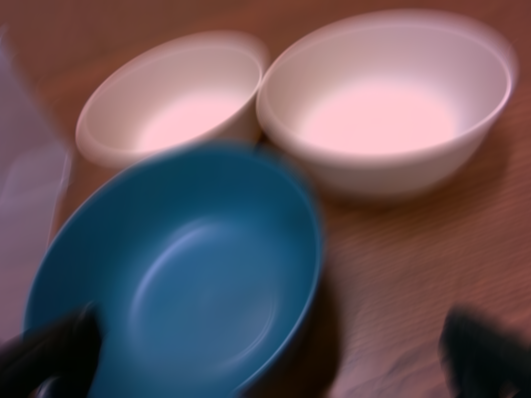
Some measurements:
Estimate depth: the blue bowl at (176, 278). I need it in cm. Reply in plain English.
The distance between the lens and the blue bowl at (176, 278) is 25.6 cm.
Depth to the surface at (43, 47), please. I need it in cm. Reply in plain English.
In camera coordinates, the surface at (43, 47) has a depth of 53.1 cm.
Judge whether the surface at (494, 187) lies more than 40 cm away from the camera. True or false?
false
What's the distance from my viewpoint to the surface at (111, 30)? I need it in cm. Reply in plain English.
The range from the camera to the surface at (111, 30) is 53.6 cm.
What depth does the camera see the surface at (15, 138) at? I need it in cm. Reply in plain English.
The range from the camera to the surface at (15, 138) is 29.6 cm.
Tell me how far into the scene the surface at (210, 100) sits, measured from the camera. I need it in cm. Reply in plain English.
The camera is separated from the surface at (210, 100) by 38.4 cm.
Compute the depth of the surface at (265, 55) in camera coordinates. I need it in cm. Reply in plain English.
The photo places the surface at (265, 55) at a depth of 44.0 cm.
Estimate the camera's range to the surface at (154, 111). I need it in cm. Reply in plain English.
The depth at the surface at (154, 111) is 38.3 cm.
